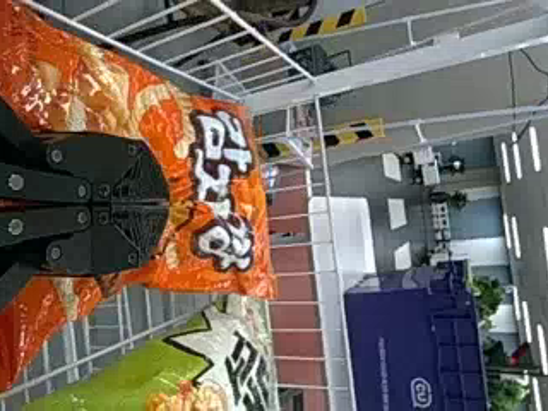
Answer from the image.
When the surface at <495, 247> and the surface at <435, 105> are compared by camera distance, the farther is the surface at <495, 247>.
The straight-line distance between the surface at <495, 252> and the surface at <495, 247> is 0.11 m.
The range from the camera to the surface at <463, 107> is 1.72 m.
